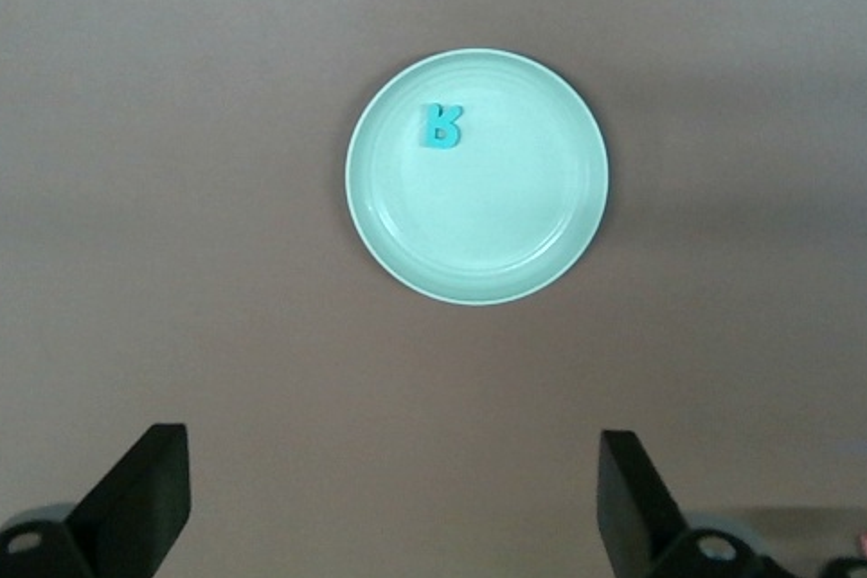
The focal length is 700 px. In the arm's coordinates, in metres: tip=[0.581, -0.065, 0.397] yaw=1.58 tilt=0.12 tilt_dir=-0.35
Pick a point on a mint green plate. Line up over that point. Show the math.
Mint green plate: at (475, 161)
Spot straight below the gripper: (447, 177)
Offset right in the picture: about 0.022 m
Offset up in the picture: about 0.013 m
Picture right, in the arm's axes = (cos(yaw), sin(yaw)) = (cos(1.58), sin(1.58)) = (-0.009, 1.000)
Picture up, in the arm's axes = (-sin(yaw), cos(yaw)) = (-1.000, -0.009)
Move = offset right * picture right + offset up * picture up = 0.022 * (-0.009, 1.000) + 0.013 * (-1.000, -0.009) = (-0.013, 0.022) m
Target = tip + move = (0.581, -0.065) + (-0.013, 0.022) = (0.568, -0.043) m
Distance to move = sqrt((-0.013)^2 + 0.022^2) = 0.026 m
Lined up before moving (within 0.02 m)? 0.026 >= 0.02, so no
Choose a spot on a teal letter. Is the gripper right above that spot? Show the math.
Teal letter: at (443, 134)
Spot straight below the gripper: (447, 177)
Offset right in the picture: about -0.003 m
Offset up in the picture: about 0.035 m
Picture right, in the arm's axes = (cos(yaw), sin(yaw)) = (cos(1.58), sin(1.58)) = (-0.009, 1.000)
Picture up, in the arm's axes = (-sin(yaw), cos(yaw)) = (-1.000, -0.009)
Move = offset right * picture right + offset up * picture up = -0.003 * (-0.009, 1.000) + 0.035 * (-1.000, -0.009) = (-0.035, -0.003) m
Target = tip + move = (0.581, -0.065) + (-0.035, -0.003) = (0.546, -0.068) m
Distance to move = sqrt((-0.035)^2 + (-0.003)^2) = 0.035 m
Lined up (within 0.02 m)? 0.035 >= 0.02, so no
